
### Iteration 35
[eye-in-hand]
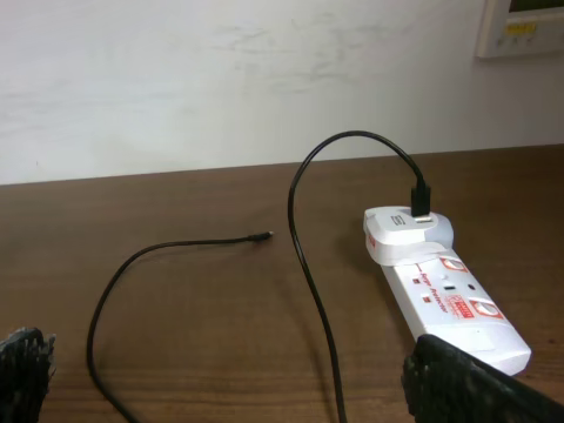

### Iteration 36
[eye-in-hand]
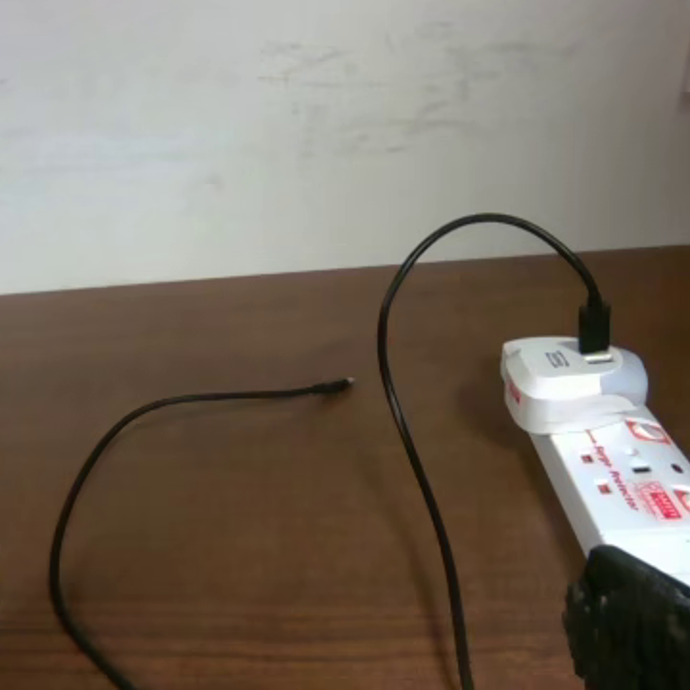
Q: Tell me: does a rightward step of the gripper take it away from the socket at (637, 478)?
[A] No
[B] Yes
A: A
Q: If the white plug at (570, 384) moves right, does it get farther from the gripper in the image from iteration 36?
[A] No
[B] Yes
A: B
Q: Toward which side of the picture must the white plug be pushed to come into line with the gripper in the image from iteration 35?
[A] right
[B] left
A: B
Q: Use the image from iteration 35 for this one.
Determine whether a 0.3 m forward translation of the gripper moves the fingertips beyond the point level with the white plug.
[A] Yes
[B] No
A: A
